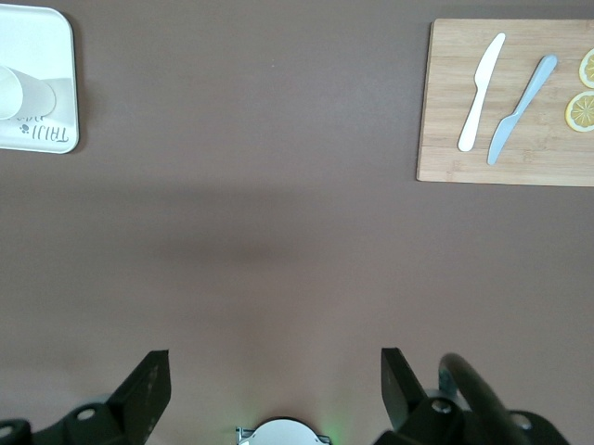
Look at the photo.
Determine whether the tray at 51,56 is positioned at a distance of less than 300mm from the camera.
no
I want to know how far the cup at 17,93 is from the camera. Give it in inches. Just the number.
20.3
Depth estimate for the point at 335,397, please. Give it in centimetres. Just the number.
69.1
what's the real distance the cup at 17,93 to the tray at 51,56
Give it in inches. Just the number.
3.9
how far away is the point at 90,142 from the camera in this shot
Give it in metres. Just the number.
0.603
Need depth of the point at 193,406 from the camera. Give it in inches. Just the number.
28.0
